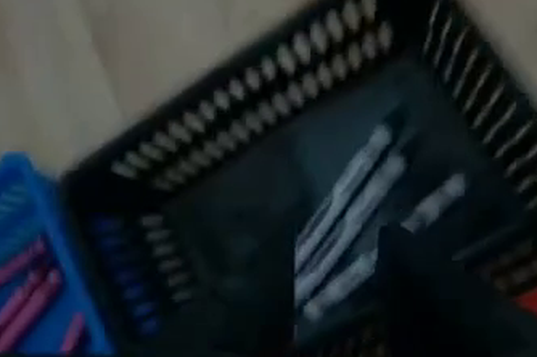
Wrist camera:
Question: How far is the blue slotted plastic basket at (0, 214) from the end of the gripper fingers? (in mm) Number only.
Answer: 175

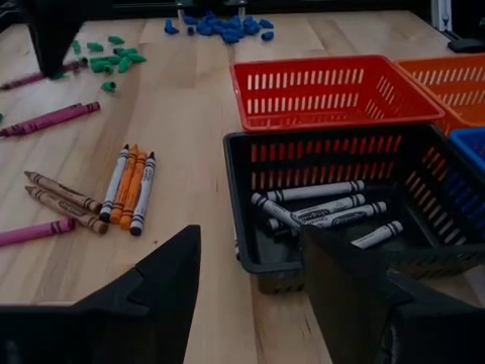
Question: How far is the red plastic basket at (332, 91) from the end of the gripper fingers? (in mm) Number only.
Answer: 270

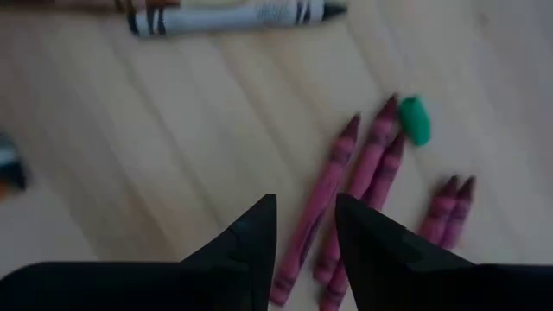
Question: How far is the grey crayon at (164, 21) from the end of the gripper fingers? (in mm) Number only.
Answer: 95

